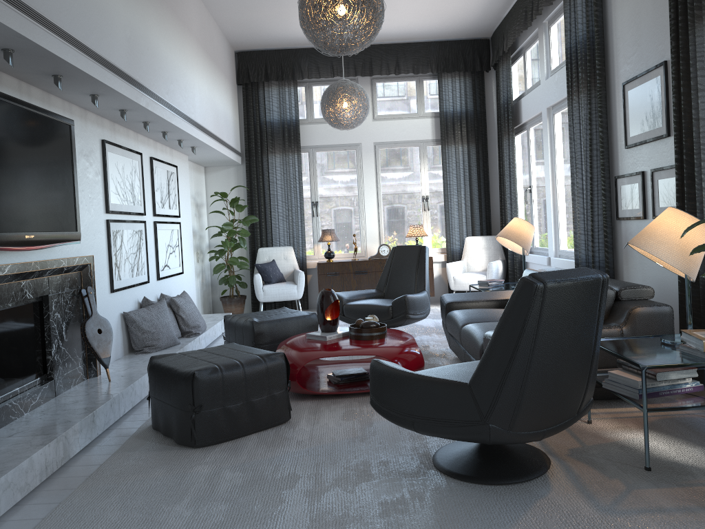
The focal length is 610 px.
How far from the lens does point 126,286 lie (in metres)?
4.58

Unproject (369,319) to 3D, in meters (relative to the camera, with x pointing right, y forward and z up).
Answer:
(0.11, 3.87, -0.50)

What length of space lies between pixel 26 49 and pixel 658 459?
10.6ft

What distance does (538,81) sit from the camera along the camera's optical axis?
249 inches

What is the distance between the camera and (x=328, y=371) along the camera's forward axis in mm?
4239

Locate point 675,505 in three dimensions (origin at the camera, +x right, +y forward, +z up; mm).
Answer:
(1093, 2067, -901)

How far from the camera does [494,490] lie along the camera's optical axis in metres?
2.27

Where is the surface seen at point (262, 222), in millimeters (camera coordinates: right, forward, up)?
(-1131, 7680, 216)

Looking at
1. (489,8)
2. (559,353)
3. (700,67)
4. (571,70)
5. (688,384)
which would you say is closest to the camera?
(559,353)

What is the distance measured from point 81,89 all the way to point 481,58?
213 inches

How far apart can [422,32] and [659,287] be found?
4.51m

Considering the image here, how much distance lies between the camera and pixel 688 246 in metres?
2.62

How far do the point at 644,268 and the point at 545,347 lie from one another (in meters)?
2.50

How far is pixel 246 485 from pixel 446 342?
2.93 meters

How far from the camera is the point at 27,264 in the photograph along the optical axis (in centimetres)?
309

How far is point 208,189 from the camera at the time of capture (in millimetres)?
7814

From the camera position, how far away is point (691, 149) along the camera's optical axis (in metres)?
3.37

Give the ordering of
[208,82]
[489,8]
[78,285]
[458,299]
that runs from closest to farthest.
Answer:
[78,285], [458,299], [208,82], [489,8]

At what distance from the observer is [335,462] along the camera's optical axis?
8.54 feet

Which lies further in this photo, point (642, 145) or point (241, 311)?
point (241, 311)

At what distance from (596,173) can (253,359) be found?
3.07 metres

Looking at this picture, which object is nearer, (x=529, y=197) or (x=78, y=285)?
(x=78, y=285)

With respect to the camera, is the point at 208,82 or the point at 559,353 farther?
the point at 208,82
